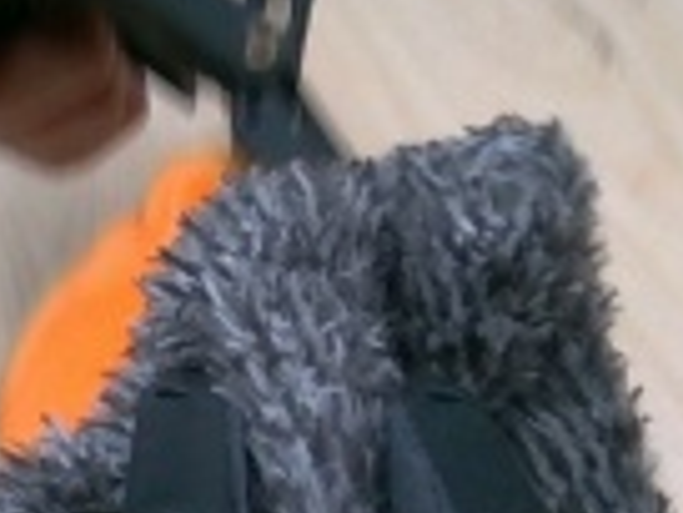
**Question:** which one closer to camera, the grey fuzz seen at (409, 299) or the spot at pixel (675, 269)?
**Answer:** The grey fuzz seen at (409, 299).

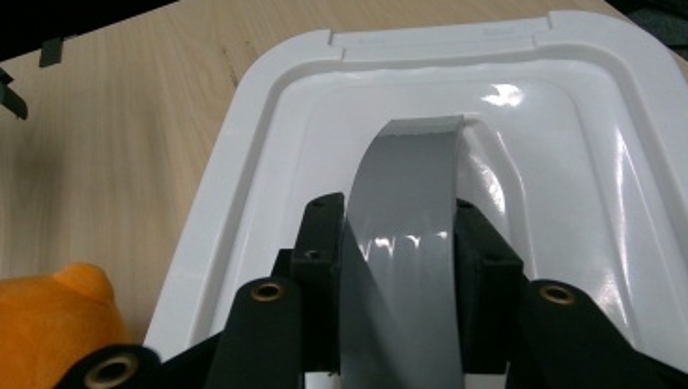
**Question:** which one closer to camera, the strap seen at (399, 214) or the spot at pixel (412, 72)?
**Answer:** The strap seen at (399, 214).

